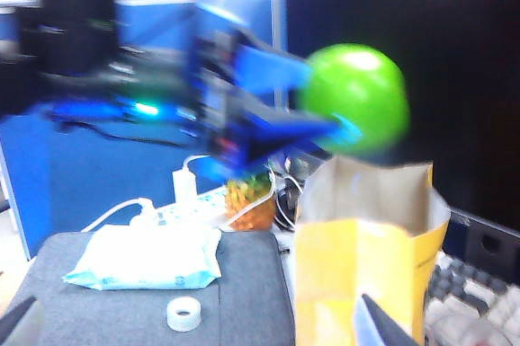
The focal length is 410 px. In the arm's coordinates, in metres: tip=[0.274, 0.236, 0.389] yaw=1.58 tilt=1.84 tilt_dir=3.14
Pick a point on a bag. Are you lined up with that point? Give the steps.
Bag: pixel (363, 261)
Where the gripper would land, going straight down: below the picture
Error right in the picture ≈ 0.096 m
Error up in the picture ≈ 0.180 m
Picture right, in the arm's axes = (cos(yaw), sin(yaw)) = (cos(1.58), sin(1.58)) = (-0.009, 1.000)
Picture up, in the arm's axes = (-sin(yaw), cos(yaw)) = (-1.000, -0.009)
Move = error right × picture right + error up × picture up = 0.096 × (-0.009, 1.000) + 0.180 × (-1.000, -0.009) = (-0.181, 0.094) m
New position = tip + move = (0.274, 0.236) + (-0.181, 0.094) = (0.093, 0.330) m
Length of the move = √((-0.181)² + 0.094²) = 0.204 m
Lined up (within 0.02 m)? 0.204 ≥ 0.02, so no
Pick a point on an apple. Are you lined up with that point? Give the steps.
Apple: pixel (354, 97)
Where the gripper would land, going straight down: below the picture
Error right in the picture ≈ 0.089 m
Error up in the picture ≈ 0.208 m
Picture right, in the arm's axes = (cos(yaw), sin(yaw)) = (cos(1.58), sin(1.58)) = (-0.009, 1.000)
Picture up, in the arm's axes = (-sin(yaw), cos(yaw)) = (-1.000, -0.009)
Move = error right × picture right + error up × picture up = 0.089 × (-0.009, 1.000) + 0.208 × (-1.000, -0.009) = (-0.209, 0.087) m
New position = tip + move = (0.274, 0.236) + (-0.209, 0.087) = (0.065, 0.323) m
Length of the move = √((-0.209)² + 0.087²) = 0.226 m
Lined up (within 0.02 m)? 0.226 ≥ 0.02, so no
